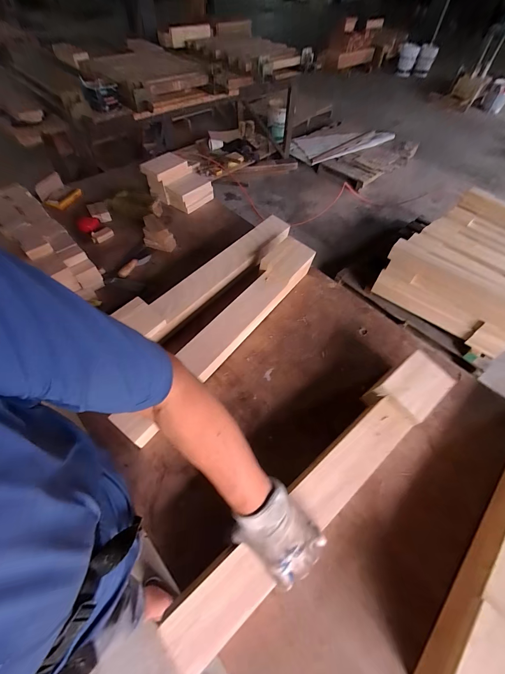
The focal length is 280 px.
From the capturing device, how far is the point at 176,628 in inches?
16.33

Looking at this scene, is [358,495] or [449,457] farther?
[449,457]

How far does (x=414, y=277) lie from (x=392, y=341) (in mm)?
1006

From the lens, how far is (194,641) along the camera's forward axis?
0.409 m

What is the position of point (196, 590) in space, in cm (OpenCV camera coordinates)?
(-8.7, 39.5, 43.9)

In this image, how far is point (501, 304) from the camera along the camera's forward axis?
4.757 feet

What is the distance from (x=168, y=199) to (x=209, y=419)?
3.653 feet

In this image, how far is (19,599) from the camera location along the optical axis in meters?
0.222

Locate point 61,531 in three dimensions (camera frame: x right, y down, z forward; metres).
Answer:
(-0.179, 0.181, 0.262)

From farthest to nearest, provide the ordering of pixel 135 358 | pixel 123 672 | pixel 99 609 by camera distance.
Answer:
1. pixel 123 672
2. pixel 99 609
3. pixel 135 358

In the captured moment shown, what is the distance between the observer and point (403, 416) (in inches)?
24.37

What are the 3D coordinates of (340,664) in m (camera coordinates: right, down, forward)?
(0.144, 0.536, 0.461)

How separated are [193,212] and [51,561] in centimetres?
118.1

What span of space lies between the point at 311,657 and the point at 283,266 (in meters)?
0.836

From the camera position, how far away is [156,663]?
40.26 inches

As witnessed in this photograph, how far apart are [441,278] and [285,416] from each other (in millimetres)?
1377

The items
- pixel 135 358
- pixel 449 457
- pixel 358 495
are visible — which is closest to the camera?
pixel 135 358

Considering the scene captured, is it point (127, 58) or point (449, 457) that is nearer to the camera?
point (449, 457)

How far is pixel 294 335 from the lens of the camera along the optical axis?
84.5 cm

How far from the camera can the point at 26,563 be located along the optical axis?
0.722ft

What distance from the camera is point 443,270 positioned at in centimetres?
151.7

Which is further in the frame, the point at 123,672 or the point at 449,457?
the point at 123,672

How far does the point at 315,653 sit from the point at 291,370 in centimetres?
53.0
